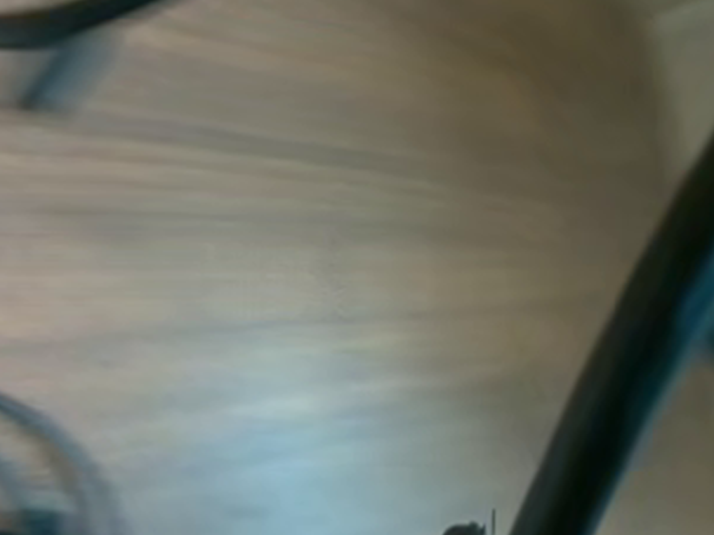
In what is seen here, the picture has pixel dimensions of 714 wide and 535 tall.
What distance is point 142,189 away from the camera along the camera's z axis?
0.409 metres

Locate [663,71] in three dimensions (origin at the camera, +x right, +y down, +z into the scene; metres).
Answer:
(0.376, -0.243, 0.897)

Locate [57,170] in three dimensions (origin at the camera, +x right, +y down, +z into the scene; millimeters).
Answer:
(-134, -44, 383)

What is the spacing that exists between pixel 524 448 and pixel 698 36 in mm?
602

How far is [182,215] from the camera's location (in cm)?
42.0

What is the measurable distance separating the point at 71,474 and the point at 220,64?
233 millimetres

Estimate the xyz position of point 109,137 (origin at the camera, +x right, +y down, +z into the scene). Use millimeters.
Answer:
(-117, -63, 403)

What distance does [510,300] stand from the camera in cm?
59.0

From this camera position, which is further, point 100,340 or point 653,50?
point 653,50

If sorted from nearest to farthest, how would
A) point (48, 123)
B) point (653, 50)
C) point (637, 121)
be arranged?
point (48, 123) < point (637, 121) < point (653, 50)

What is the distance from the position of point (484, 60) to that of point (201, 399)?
38.5cm

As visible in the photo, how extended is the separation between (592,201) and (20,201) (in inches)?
19.96

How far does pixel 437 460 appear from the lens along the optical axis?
499mm

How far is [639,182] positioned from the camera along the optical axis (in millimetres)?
794

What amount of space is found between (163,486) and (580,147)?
508mm

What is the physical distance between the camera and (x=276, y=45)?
48.9cm

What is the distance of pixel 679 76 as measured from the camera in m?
0.901

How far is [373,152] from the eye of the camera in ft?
1.723

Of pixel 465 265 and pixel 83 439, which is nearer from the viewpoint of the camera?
pixel 83 439

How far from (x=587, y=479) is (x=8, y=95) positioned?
371 mm

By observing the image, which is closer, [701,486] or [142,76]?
[142,76]

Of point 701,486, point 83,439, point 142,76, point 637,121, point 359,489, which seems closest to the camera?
point 83,439

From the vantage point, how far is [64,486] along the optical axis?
0.351 meters
